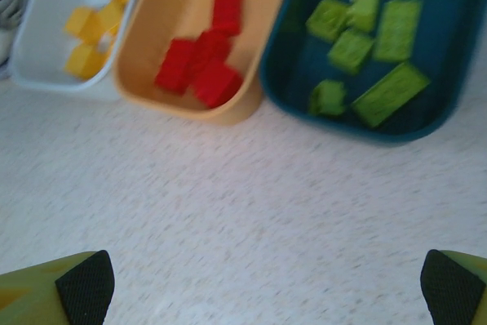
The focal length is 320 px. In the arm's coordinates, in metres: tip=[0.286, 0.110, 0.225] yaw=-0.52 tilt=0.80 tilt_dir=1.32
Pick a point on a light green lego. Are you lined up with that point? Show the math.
Light green lego: at (401, 14)
Spot straight below the gripper: (329, 253)
Error right in the picture ≈ 0.089 m
Error up in the picture ≈ 0.224 m
Picture right, in the arm's axes = (cos(yaw), sin(yaw)) = (cos(-0.52), sin(-0.52)) = (0.868, -0.497)
Picture up, in the arm's axes = (-sin(yaw), cos(yaw)) = (0.497, 0.868)
Move = error right · picture right + error up · picture up = 0.089 · (0.868, -0.497) + 0.224 · (0.497, 0.868) = (0.189, 0.150) m
Goal = tip + move = (0.286, 0.110) + (0.189, 0.150) = (0.475, 0.260) m
Length of the move = √(0.189² + 0.150²) = 0.241 m
Lined up (within 0.02 m)? 0.241 ≥ 0.02, so no
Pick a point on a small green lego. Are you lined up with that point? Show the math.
Small green lego: at (405, 82)
Spot straight below the gripper: (329, 253)
Error right in the picture ≈ 0.082 m
Error up in the picture ≈ 0.152 m
Picture right, in the arm's axes = (cos(yaw), sin(yaw)) = (cos(-0.52), sin(-0.52)) = (0.868, -0.497)
Picture up, in the arm's axes = (-sin(yaw), cos(yaw)) = (0.497, 0.868)
Move = error right · picture right + error up · picture up = 0.082 · (0.868, -0.497) + 0.152 · (0.497, 0.868) = (0.147, 0.091) m
Goal = tip + move = (0.286, 0.110) + (0.147, 0.091) = (0.433, 0.201) m
Length of the move = √(0.147² + 0.091²) = 0.173 m
Lined up (within 0.02 m)? 0.173 ≥ 0.02, so no
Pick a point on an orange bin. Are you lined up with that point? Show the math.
Orange bin: at (176, 2)
Spot straight below the gripper: (329, 253)
Error right in the picture ≈ -0.161 m
Error up in the picture ≈ 0.295 m
Picture right, in the arm's axes = (cos(yaw), sin(yaw)) = (cos(-0.52), sin(-0.52)) = (0.868, -0.497)
Picture up, in the arm's axes = (-sin(yaw), cos(yaw)) = (0.497, 0.868)
Move = error right · picture right + error up · picture up = -0.161 · (0.868, -0.497) + 0.295 · (0.497, 0.868) = (0.007, 0.336) m
Goal = tip + move = (0.286, 0.110) + (0.007, 0.336) = (0.293, 0.446) m
Length of the move = √(0.007² + 0.336²) = 0.336 m
Lined up (within 0.02 m)? 0.336 ≥ 0.02, so no
